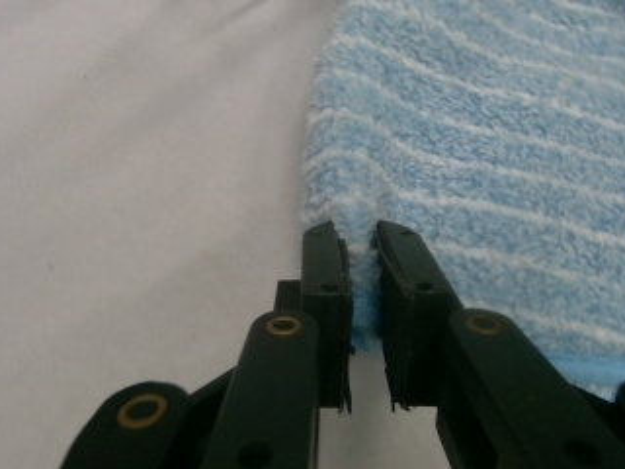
the spot at pixel [100, 92] observed depth - 136 millimetres
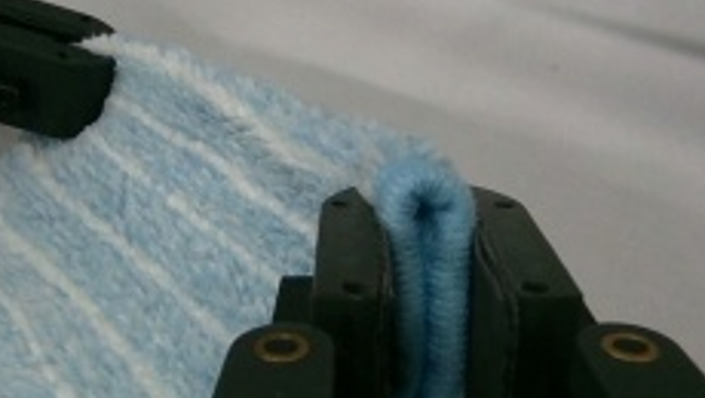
the spot at pixel [90, 145] observed depth - 169 millimetres
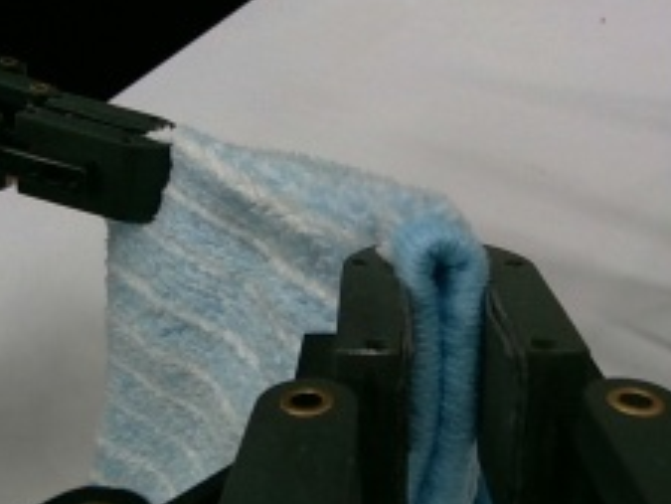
the spot at pixel [419, 64] observed depth - 406 millimetres
